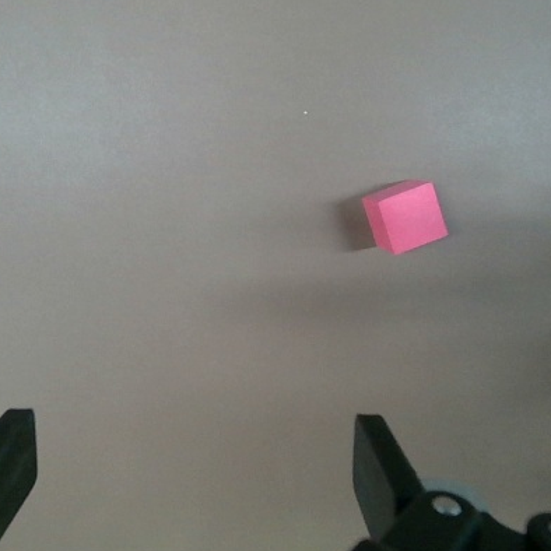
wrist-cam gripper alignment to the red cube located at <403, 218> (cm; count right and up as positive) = (19, 5)
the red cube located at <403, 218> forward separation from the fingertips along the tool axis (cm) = 40
